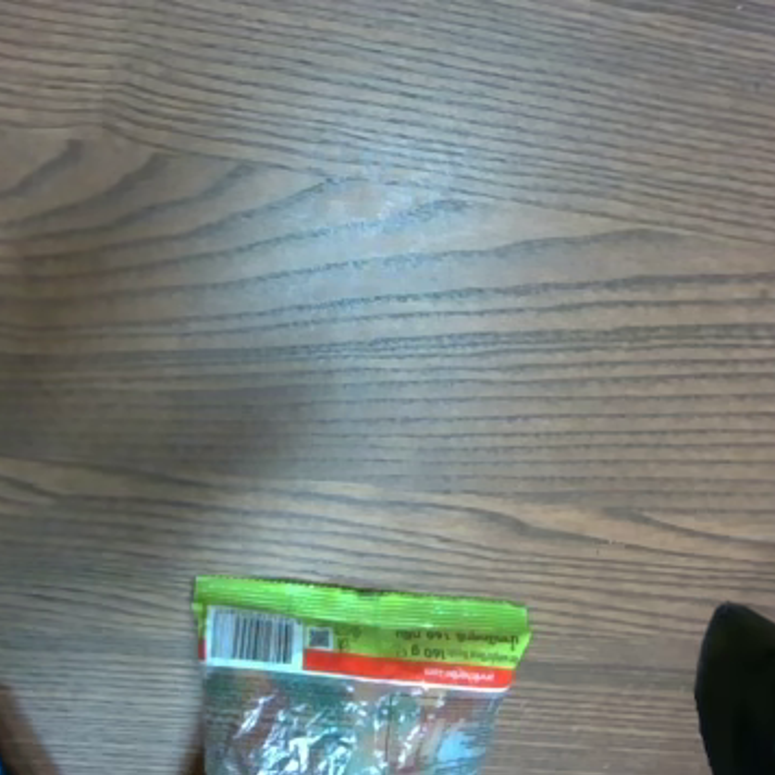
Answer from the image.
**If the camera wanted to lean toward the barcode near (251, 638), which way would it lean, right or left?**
Left.

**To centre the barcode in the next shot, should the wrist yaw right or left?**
Left.

